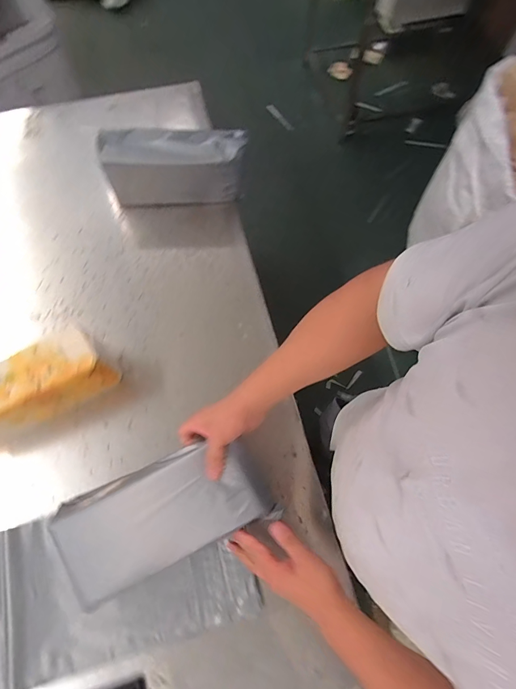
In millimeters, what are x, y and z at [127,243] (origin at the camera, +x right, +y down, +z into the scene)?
(-299, -231, 832)

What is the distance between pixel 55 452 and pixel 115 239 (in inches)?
18.75

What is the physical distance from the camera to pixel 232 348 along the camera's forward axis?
0.76 metres

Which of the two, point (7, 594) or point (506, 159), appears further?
point (506, 159)

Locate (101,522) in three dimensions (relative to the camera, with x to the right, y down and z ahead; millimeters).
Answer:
(-226, 257, 524)

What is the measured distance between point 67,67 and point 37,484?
1.98 m

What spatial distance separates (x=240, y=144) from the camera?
751 millimetres

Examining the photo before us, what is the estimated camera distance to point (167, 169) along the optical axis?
783 mm

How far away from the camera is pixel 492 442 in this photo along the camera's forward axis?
9.19 inches

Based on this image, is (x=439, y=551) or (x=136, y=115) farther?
(x=136, y=115)

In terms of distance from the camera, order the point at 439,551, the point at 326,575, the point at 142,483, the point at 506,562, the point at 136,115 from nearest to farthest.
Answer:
1. the point at 506,562
2. the point at 439,551
3. the point at 326,575
4. the point at 142,483
5. the point at 136,115

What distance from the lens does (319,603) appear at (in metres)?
0.46

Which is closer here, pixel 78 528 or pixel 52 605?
pixel 78 528

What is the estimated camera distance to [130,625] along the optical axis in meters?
0.58

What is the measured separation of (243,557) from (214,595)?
0.349 ft

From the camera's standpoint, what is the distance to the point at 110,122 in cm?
97.5

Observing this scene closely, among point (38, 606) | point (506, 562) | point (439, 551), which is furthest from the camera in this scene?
point (38, 606)

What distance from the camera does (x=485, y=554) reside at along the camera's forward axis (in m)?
0.24

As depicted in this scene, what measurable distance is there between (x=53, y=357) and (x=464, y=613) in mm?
625

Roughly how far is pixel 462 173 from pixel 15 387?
1.33m

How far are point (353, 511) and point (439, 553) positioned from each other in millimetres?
135

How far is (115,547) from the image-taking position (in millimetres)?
525

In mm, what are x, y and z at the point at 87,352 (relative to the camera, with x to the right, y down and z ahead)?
(-286, 14, 608)
